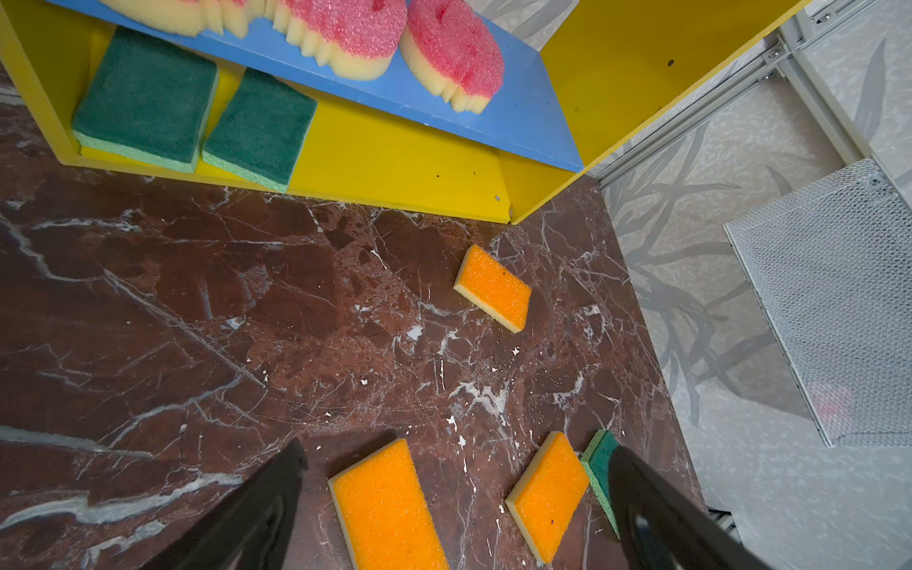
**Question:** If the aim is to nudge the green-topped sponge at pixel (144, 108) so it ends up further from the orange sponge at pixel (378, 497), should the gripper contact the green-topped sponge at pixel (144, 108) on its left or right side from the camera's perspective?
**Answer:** right

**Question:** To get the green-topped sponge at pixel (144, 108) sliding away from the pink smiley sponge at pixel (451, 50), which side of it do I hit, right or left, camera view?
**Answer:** right

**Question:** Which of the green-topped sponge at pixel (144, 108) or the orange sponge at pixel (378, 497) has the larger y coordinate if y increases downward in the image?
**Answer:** the orange sponge

